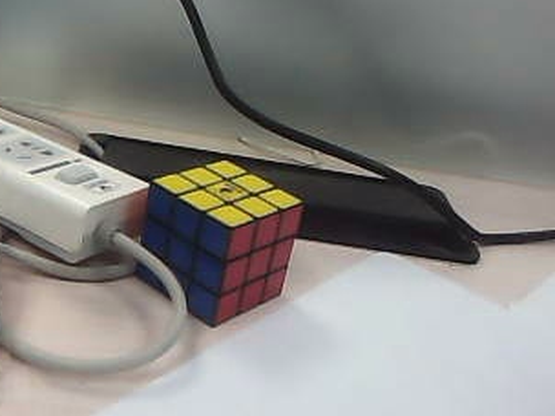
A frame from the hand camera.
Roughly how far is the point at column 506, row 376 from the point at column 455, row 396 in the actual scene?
3.9 cm.

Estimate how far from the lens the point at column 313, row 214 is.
52.8 cm.

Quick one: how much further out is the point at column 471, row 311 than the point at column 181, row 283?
6.4 cm.

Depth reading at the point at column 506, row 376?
42.3 cm.

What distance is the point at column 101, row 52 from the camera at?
60.3 cm.

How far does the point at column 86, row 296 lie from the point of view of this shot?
40.6 cm.

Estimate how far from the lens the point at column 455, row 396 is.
39.8 cm.

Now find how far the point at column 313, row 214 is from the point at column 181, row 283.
14.1 cm.

